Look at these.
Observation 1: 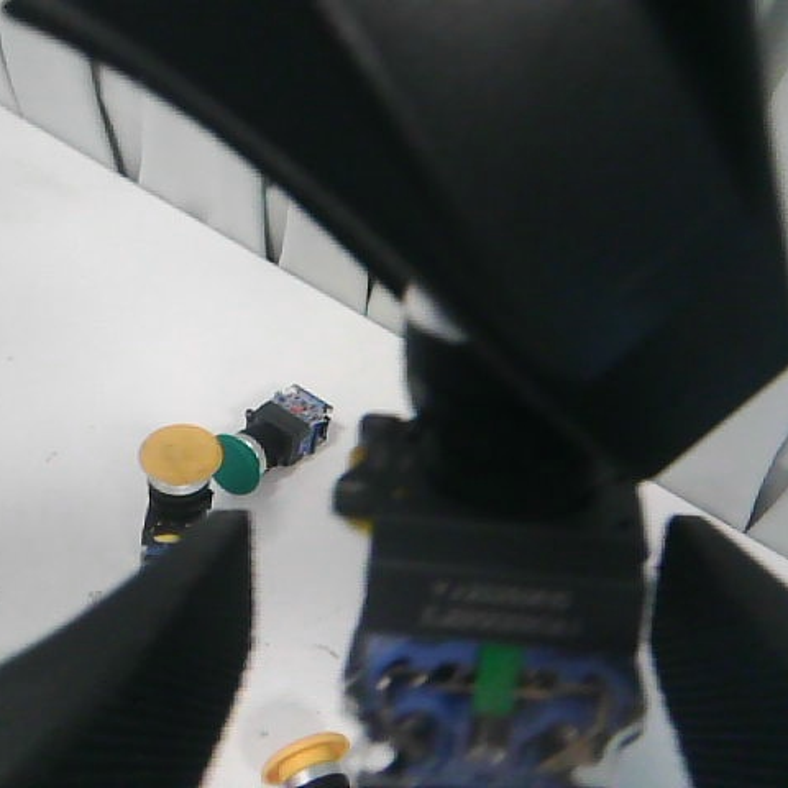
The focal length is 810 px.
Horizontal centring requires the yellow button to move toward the right.
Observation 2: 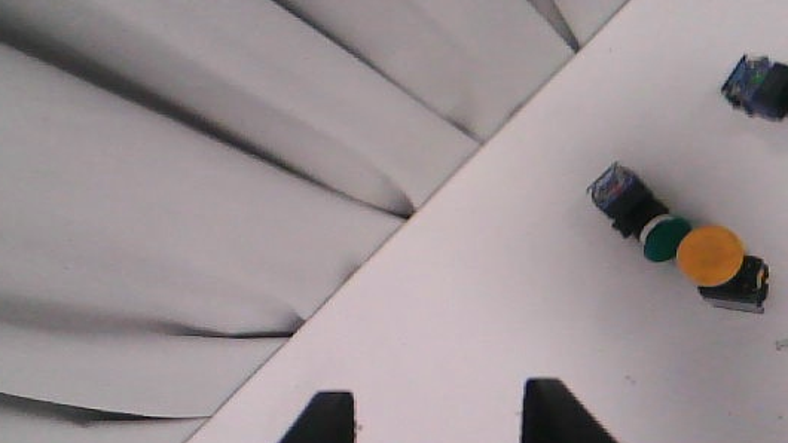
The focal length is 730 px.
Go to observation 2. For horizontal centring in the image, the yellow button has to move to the left.
